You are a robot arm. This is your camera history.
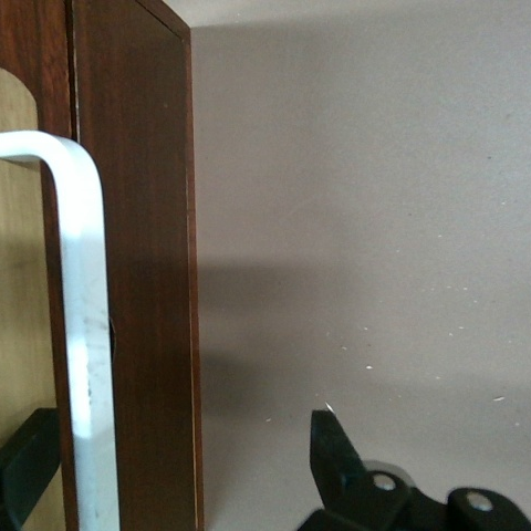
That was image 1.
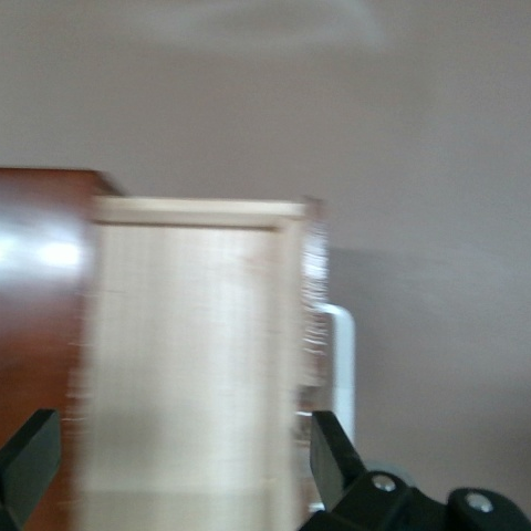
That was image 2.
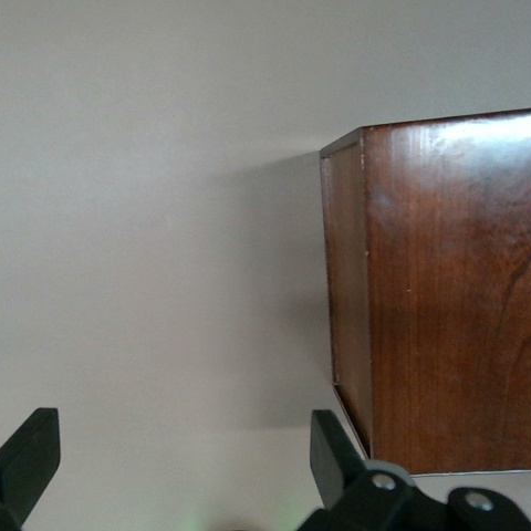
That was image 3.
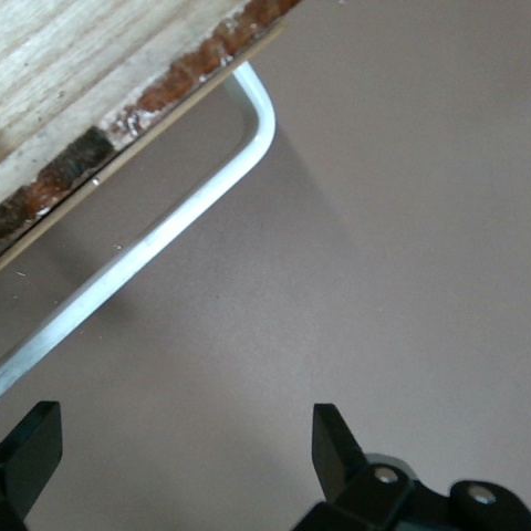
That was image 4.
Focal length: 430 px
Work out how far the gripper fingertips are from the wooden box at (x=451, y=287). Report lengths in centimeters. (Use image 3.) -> 32.7 centimetres
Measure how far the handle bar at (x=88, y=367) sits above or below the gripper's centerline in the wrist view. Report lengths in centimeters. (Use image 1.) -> up: 3.6 centimetres
